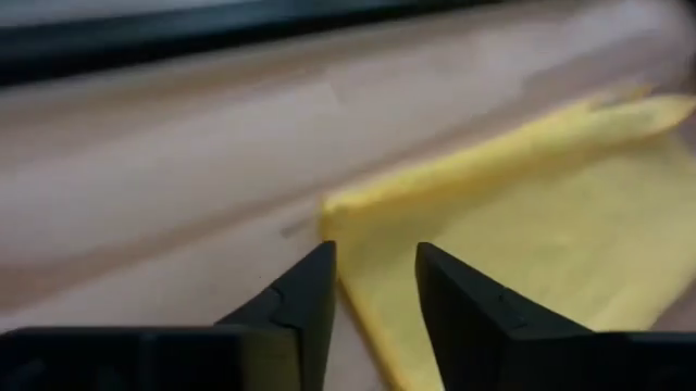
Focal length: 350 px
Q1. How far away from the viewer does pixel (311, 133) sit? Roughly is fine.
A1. 7 inches

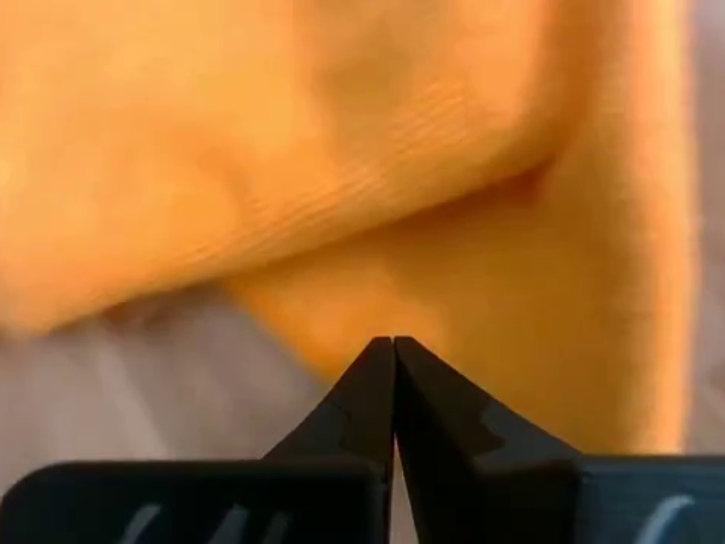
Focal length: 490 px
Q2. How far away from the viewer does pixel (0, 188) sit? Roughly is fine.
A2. 5 inches

